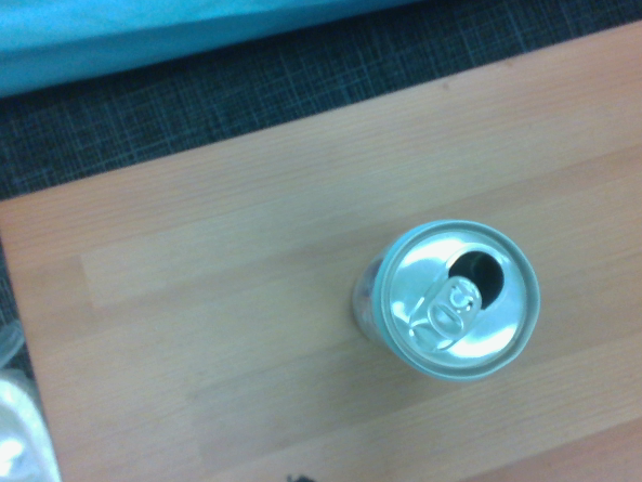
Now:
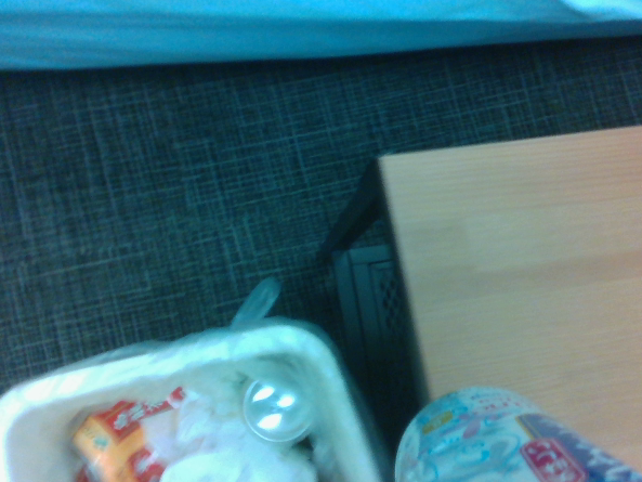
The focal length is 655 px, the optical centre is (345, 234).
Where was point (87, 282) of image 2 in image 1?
out of view
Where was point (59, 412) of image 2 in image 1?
out of view
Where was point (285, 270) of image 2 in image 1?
hidden
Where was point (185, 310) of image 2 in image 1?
hidden
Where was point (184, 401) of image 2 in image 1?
out of view
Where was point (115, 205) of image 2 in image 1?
out of view
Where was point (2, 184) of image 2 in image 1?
out of view
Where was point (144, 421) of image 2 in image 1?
out of view
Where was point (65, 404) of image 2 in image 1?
out of view
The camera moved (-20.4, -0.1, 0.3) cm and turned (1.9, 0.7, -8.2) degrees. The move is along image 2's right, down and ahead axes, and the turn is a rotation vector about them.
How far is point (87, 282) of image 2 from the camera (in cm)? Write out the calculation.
Match in image 1: out of view, so can't triangulate
Depth by eye: about 85.2 cm
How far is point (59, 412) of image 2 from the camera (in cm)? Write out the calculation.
Match in image 1: out of view, so can't triangulate
Depth by eye: about 46.1 cm
